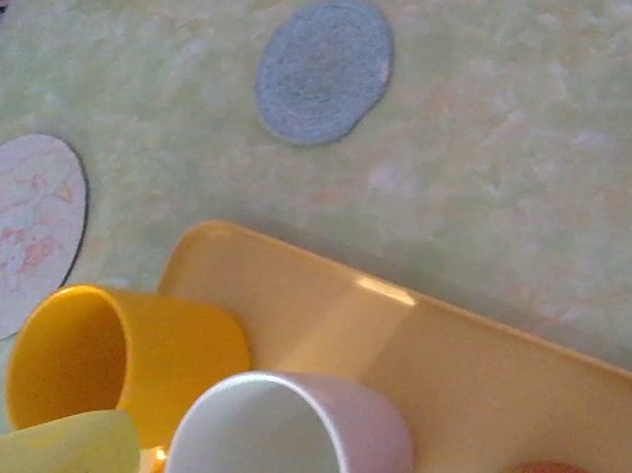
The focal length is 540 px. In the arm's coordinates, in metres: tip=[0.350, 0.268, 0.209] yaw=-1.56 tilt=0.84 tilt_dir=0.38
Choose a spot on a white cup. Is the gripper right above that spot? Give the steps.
White cup: at (279, 468)
Where the gripper would land: (554, 411)
Error right in the image ≈ -0.124 m
Error up in the image ≈ -0.023 m
Image right, in the arm's axes = (cos(yaw), sin(yaw)) = (cos(-1.56), sin(-1.56)) = (0.011, -1.000)
Image up, in the arm's axes = (-sin(yaw), cos(yaw)) = (1.000, 0.011)
Move = error right × image right + error up × image up = -0.124 × (0.011, -1.000) + (-0.023) × (1.000, 0.011) = (-0.024, 0.124) m
New position = tip + move = (0.350, 0.268) + (-0.024, 0.124) = (0.326, 0.392) m
Distance to move = √((-0.024)² + 0.124²) = 0.126 m
Lined up (within 0.02 m)? 0.126 ≥ 0.02, so no
